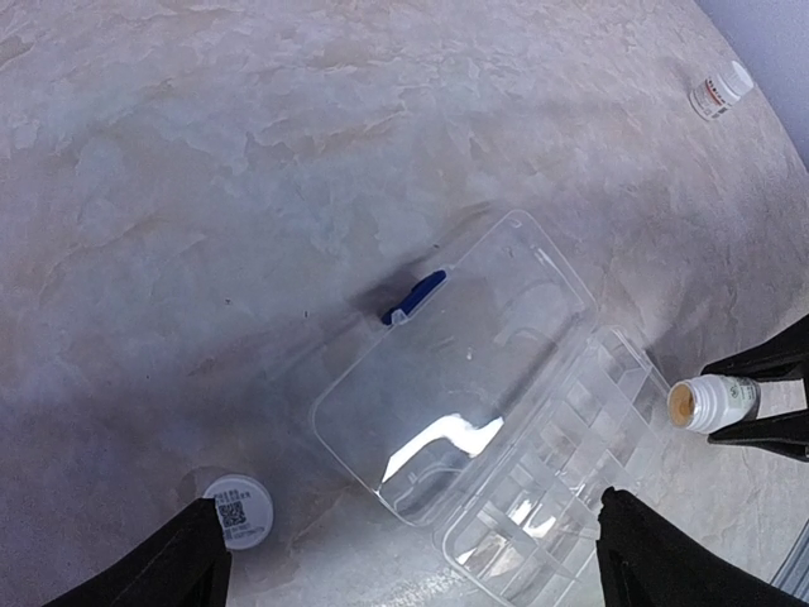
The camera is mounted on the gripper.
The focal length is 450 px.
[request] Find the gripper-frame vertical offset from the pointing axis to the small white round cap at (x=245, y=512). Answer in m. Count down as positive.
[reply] 0.034
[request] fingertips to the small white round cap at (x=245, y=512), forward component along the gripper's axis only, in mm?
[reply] 26
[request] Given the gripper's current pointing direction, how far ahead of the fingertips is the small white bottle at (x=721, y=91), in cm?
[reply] 27.3
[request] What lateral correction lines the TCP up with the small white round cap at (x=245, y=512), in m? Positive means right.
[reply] -0.055
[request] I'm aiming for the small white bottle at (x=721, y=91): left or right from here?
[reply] right
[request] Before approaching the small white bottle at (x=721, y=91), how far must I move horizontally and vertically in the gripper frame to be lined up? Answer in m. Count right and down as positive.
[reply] [0.270, -0.125]
